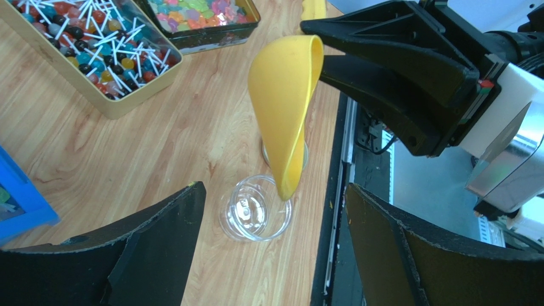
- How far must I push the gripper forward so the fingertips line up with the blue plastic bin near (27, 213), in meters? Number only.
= 0.021
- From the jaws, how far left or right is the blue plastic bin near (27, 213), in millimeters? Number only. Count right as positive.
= -197
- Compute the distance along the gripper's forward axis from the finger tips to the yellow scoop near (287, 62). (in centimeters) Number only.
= 5.7
